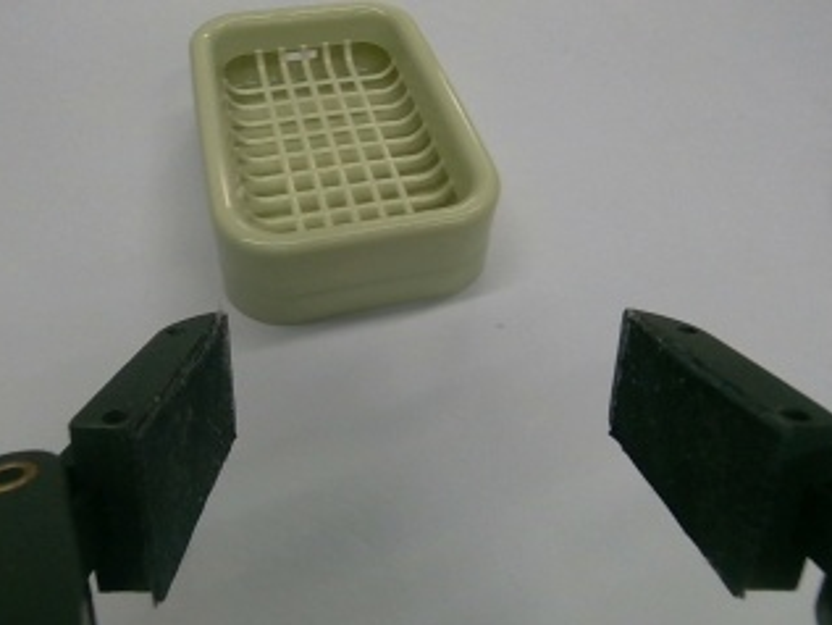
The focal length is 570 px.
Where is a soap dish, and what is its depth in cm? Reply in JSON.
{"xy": [339, 158], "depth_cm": 19.6}
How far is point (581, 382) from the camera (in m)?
0.17
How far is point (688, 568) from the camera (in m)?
0.14
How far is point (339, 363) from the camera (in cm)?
17.0
